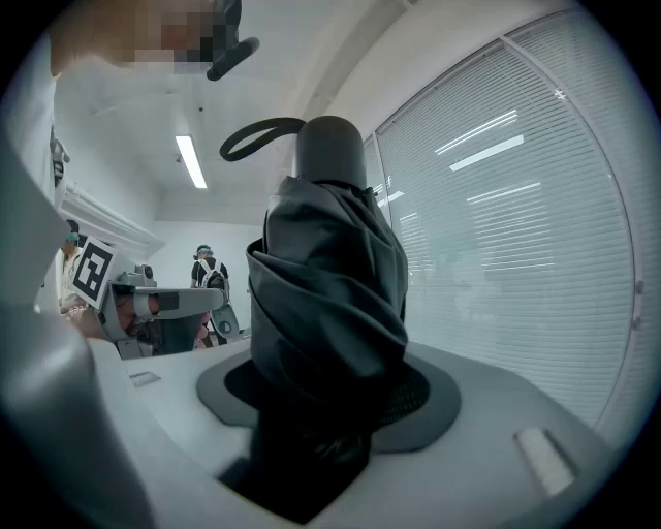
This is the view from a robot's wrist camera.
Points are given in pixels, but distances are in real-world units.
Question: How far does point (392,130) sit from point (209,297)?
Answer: 1276 millimetres.

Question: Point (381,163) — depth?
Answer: 959 millimetres.

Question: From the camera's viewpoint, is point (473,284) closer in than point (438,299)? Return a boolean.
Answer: True

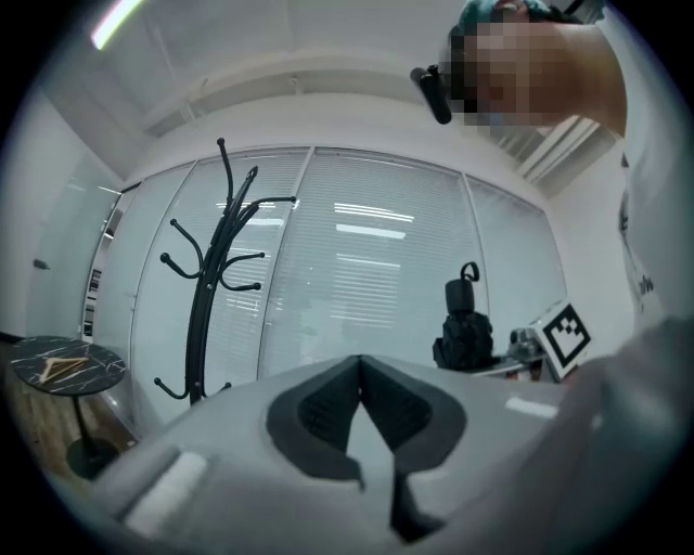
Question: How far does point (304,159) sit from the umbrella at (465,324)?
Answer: 1139 millimetres.

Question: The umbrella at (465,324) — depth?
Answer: 184 millimetres.

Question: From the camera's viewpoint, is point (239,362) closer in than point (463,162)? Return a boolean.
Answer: True

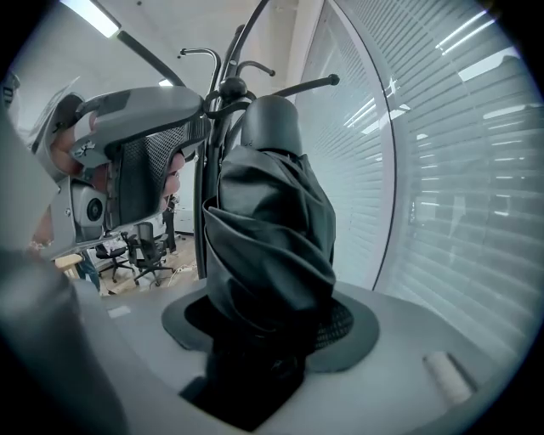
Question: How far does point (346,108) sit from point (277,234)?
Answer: 471 millimetres.

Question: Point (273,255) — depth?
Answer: 62 millimetres.

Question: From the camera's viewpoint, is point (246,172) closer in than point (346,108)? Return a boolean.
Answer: True

